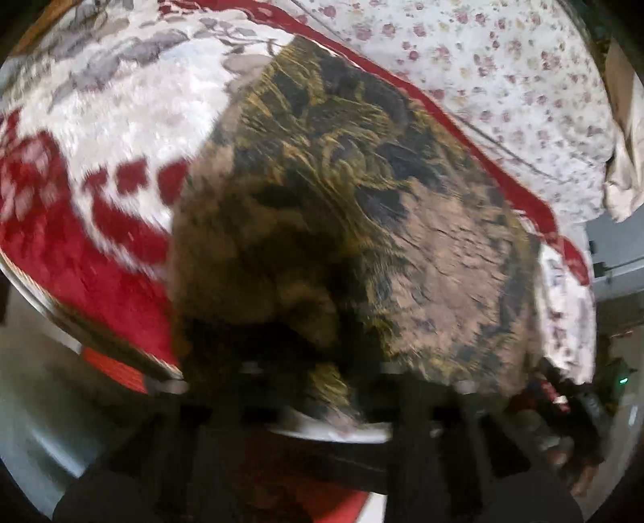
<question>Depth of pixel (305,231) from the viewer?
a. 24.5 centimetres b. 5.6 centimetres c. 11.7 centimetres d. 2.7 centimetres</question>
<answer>c</answer>
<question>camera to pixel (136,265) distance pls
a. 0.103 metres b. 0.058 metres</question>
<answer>a</answer>
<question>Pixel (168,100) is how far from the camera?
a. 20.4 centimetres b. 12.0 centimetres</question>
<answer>b</answer>
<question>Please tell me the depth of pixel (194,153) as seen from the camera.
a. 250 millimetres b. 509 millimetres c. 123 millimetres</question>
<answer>c</answer>
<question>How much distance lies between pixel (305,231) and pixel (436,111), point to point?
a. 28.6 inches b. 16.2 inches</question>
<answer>b</answer>
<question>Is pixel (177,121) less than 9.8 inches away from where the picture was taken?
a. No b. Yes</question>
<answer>b</answer>
